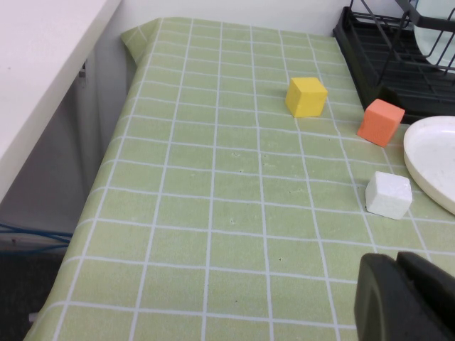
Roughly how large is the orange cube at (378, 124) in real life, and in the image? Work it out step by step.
True size ≈ 4.9 cm
Edges: (371, 141), (388, 103)
Size in the image = √((388 − 371)² + (141 − 103)²) = 42 px
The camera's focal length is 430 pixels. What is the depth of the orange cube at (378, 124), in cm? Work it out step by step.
Distance from the camera = focal length × true size / size in the image = 430 × 4.9 / 42 = 50.2 cm
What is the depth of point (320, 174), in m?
0.466
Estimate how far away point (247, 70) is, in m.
0.648
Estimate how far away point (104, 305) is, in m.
0.316
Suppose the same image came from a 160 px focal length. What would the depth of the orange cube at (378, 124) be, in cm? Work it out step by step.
Distance from the camera = focal length × true size / size in the image = 160 × 4.9 / 42 = 18.7 cm
